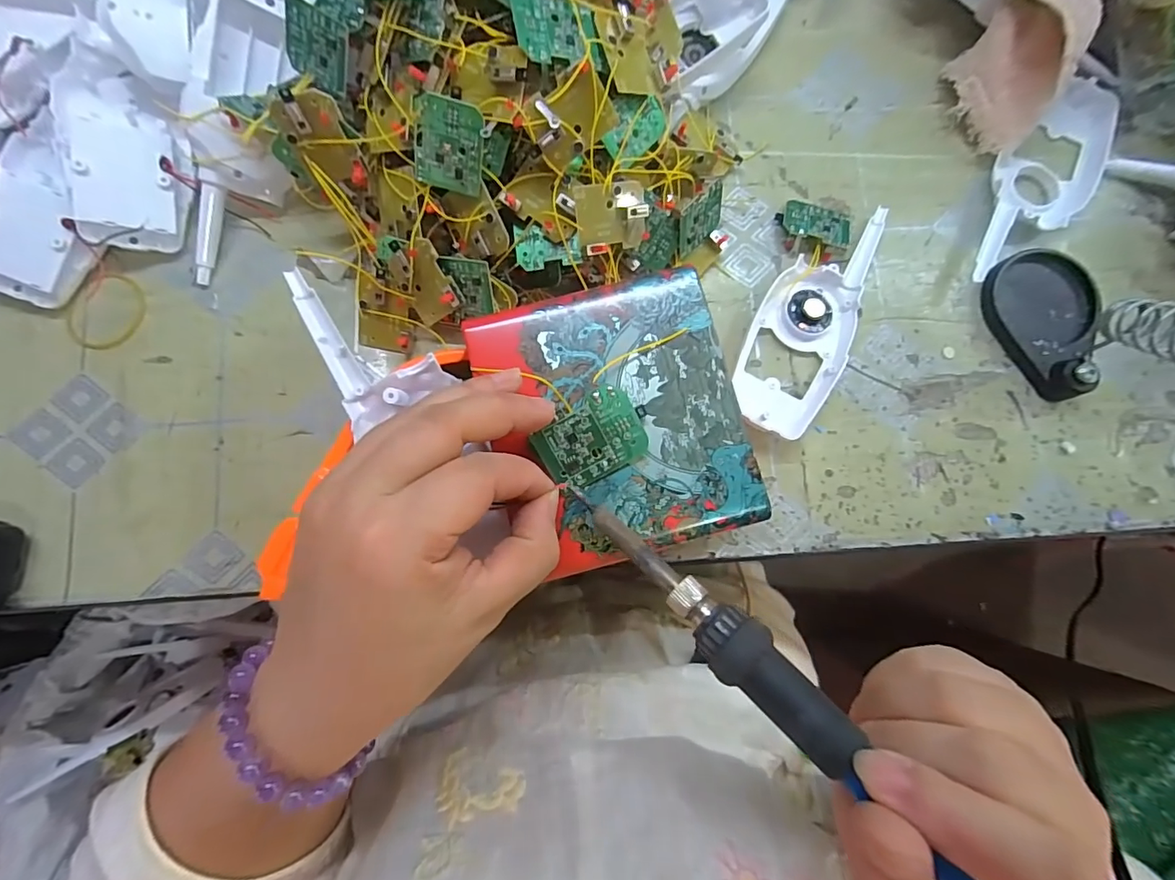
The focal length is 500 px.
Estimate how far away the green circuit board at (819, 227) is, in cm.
31.8
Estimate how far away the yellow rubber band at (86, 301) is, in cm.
31.0
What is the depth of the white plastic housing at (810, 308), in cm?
30.7
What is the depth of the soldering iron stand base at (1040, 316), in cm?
30.8
